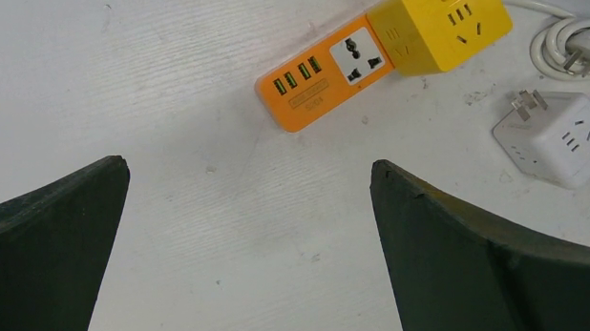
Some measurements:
Always grabbing the rightmost remaining item in view, which of the yellow plug adapter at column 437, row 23 or the orange power strip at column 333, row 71 gets picked second?
Answer:
the orange power strip
To place a cup beside the orange power strip on the side away from the yellow plug adapter, should it go left or right of the orange power strip in the image?
Answer:
left
